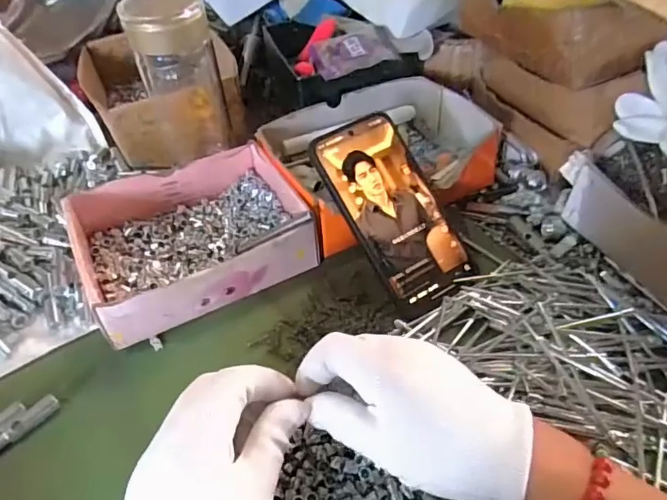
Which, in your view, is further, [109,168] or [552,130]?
[109,168]

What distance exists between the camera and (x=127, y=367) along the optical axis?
0.386 m

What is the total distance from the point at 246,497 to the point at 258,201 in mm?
276

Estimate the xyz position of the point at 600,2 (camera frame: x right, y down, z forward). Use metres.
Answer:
(0.192, -0.178, 0.370)

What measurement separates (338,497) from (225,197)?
28.6 centimetres

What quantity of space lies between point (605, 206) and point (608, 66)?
0.117 meters

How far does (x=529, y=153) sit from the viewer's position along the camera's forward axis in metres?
0.491

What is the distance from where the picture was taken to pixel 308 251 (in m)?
0.423

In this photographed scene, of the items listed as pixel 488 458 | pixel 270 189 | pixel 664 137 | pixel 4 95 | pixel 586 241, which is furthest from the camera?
pixel 4 95

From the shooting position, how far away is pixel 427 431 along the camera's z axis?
25.1 cm

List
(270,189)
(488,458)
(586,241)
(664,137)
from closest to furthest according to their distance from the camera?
(488,458), (664,137), (586,241), (270,189)

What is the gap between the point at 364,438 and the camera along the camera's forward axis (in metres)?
0.267

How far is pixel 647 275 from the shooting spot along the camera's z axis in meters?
0.389

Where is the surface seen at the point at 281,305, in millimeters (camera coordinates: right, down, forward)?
(-42, 45, 415)

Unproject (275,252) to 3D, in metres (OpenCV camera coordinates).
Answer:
(-0.046, 0.002, 0.402)

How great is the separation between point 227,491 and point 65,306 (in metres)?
0.251

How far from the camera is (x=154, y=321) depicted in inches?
15.00

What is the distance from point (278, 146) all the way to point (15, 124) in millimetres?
299

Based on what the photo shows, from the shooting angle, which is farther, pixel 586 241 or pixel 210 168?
pixel 210 168

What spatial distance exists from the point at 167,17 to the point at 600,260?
0.393 m

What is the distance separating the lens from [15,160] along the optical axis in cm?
57.3

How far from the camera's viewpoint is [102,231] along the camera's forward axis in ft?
1.479

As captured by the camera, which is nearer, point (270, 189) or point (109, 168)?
point (270, 189)
